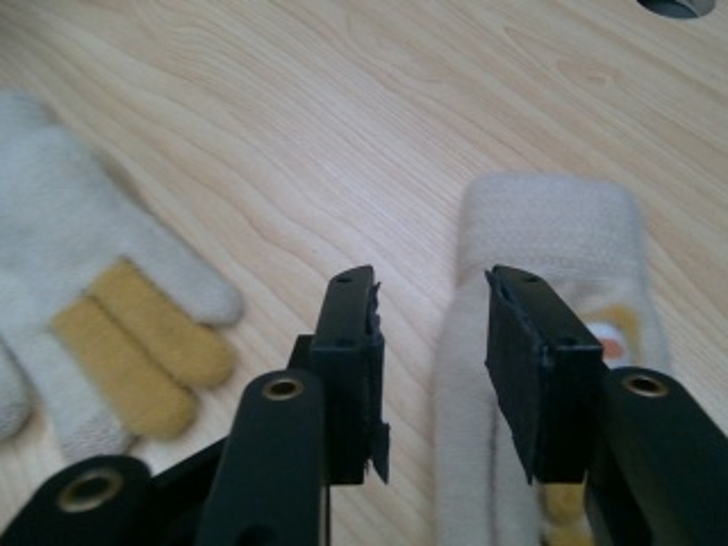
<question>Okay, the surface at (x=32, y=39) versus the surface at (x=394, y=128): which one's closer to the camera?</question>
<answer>the surface at (x=394, y=128)</answer>
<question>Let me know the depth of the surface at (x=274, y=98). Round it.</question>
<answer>26 cm</answer>
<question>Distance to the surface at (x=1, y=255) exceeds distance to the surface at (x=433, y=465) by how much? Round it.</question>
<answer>3 cm</answer>
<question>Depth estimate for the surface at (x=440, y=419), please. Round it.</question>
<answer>18 cm</answer>
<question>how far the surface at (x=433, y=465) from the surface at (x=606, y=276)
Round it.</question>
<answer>10 cm</answer>
